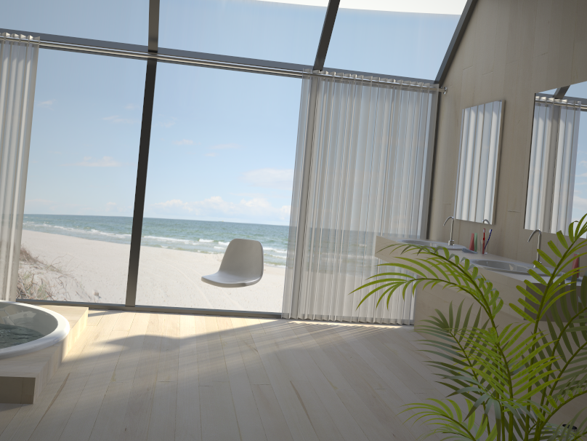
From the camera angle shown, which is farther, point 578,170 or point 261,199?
point 261,199

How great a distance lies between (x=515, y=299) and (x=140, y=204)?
318 cm

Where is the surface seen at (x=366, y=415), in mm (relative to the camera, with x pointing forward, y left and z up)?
(3324, -370, -984)

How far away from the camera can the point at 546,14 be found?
3.95 m

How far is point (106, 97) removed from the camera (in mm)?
14789

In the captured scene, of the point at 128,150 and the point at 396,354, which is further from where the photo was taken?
the point at 128,150

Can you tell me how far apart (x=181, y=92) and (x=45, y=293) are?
5.57 metres

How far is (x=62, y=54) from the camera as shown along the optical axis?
14326 millimetres

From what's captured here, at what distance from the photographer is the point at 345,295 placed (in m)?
5.49

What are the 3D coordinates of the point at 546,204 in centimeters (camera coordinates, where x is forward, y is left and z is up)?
(384, -152, 10)

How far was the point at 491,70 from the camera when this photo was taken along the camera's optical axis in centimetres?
465

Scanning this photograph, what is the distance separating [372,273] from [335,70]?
1.76 m

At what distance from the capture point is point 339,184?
5.37 m

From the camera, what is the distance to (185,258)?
1553cm

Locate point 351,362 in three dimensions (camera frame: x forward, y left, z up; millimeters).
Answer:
(4305, -386, -932)

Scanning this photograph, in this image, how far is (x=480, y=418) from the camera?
11.3ft

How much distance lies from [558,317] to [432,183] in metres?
3.88

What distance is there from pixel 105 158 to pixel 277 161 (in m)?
4.02

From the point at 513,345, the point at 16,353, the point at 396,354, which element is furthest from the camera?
the point at 396,354

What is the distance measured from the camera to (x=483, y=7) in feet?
15.9

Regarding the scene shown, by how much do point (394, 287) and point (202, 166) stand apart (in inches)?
541

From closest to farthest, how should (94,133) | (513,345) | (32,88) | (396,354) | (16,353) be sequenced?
(16,353), (513,345), (396,354), (32,88), (94,133)
